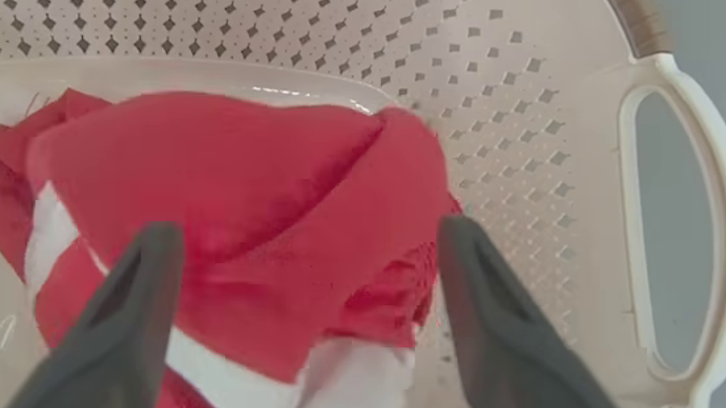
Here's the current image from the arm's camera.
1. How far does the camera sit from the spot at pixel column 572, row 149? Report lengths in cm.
22.9 cm
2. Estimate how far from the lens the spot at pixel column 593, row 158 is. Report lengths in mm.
222 mm
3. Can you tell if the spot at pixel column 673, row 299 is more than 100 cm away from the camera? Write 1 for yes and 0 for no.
0
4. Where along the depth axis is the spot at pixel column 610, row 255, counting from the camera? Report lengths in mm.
221 mm
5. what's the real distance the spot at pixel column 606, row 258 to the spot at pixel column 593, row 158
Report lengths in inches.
1.3 in
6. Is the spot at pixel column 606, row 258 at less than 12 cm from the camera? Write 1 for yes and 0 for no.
0
